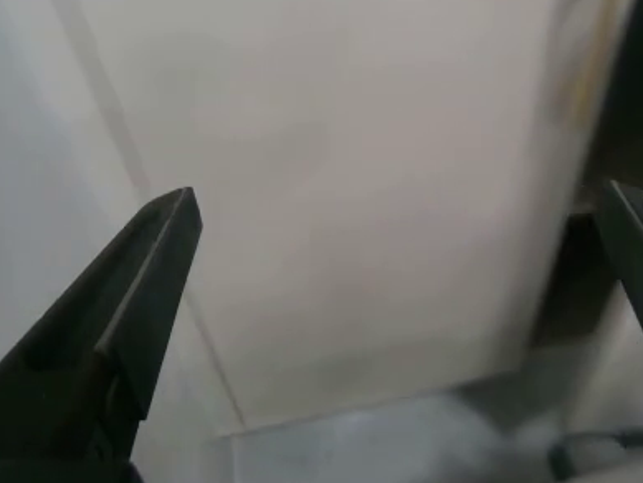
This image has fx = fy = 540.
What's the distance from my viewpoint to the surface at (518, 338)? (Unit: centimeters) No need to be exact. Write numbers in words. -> seventy-four centimetres
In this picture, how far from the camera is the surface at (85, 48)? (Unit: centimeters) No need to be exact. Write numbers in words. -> thirty-three centimetres
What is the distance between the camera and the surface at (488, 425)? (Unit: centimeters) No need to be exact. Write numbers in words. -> eighty-three centimetres
